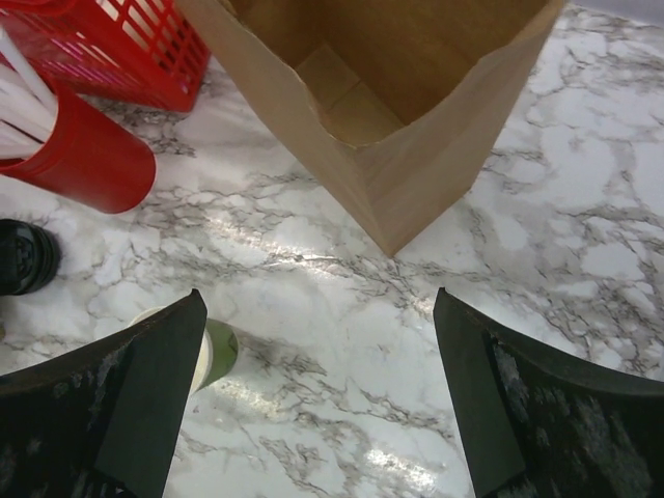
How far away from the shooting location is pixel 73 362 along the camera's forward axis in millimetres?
86

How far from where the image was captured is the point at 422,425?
416 millimetres

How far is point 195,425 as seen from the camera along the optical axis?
1.485ft

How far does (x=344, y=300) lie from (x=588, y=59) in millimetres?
386

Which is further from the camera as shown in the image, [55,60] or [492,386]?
[55,60]

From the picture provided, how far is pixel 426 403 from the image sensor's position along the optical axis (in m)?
0.419

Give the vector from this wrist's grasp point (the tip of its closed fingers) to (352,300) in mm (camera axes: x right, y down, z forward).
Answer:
(25, 34, 300)

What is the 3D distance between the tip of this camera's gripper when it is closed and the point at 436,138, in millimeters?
108

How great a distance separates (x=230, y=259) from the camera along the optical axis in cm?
48.0

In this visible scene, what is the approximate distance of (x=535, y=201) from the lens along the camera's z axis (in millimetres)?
437

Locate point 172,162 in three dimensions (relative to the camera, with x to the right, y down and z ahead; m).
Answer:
(-0.206, -0.113, 0.514)

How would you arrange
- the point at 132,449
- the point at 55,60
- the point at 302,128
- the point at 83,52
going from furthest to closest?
1. the point at 55,60
2. the point at 83,52
3. the point at 302,128
4. the point at 132,449

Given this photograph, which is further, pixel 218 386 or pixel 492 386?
pixel 218 386

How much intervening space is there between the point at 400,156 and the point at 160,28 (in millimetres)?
359

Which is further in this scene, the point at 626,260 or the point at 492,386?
the point at 626,260

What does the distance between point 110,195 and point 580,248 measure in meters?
0.524

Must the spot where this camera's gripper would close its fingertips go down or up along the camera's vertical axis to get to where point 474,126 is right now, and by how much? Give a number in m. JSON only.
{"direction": "up", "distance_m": 0.092}

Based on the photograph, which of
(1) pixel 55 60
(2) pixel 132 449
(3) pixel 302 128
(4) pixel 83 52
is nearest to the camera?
(2) pixel 132 449

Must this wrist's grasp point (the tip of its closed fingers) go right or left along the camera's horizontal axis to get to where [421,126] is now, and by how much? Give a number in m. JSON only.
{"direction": "right", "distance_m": 0.041}

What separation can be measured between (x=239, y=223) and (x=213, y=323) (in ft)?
0.407

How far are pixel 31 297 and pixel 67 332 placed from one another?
0.238ft

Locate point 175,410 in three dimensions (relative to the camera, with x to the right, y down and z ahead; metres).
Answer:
(-0.048, 0.048, 0.122)

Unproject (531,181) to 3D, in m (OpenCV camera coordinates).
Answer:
(0.214, -0.076, 0.441)

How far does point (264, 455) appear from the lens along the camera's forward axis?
0.435 meters

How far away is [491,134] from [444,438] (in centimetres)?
30.1

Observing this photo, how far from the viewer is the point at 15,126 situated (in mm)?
411

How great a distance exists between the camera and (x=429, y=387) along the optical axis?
0.421 m
